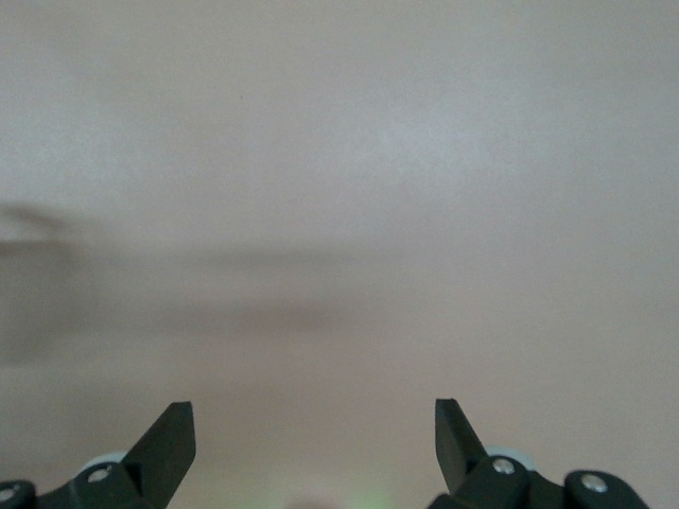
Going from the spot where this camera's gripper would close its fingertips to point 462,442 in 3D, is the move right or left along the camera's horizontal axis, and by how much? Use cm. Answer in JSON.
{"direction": "right", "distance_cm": 4.5}

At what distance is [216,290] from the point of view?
63.5cm

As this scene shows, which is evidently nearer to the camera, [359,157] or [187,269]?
[359,157]

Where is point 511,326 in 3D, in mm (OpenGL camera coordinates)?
(258, -107, -623)

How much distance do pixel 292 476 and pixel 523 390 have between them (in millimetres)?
405

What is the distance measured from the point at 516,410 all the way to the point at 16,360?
81.6cm

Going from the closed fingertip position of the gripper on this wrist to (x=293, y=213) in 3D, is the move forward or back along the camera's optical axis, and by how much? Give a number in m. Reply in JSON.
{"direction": "forward", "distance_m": 0.444}

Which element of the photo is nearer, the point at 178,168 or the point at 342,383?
the point at 178,168

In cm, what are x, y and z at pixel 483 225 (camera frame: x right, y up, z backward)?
(20.6, 4.5, -59.8)

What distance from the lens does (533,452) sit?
0.660m

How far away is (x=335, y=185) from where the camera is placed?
59.8 cm

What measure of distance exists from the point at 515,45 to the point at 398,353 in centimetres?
47.0

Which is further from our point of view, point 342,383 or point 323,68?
point 342,383

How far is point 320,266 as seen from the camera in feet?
2.036

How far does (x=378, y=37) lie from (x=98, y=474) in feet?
1.927

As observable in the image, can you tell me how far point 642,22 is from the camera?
539mm

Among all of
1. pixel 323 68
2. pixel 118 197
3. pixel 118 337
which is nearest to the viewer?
pixel 323 68

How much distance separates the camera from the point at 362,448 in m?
0.672

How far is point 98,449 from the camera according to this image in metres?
0.693

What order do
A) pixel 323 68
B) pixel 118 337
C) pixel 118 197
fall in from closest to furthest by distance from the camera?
pixel 323 68
pixel 118 197
pixel 118 337

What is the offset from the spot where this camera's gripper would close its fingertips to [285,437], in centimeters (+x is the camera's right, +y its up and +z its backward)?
(-8.2, -23.9, -51.0)

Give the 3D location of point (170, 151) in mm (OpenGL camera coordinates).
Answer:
(-252, 154, -599)

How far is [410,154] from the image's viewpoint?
0.585 m

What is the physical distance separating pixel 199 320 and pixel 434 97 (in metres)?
0.484

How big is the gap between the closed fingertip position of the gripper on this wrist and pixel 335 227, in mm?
457

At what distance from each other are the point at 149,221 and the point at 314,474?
19.34 inches

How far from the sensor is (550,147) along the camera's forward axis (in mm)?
574
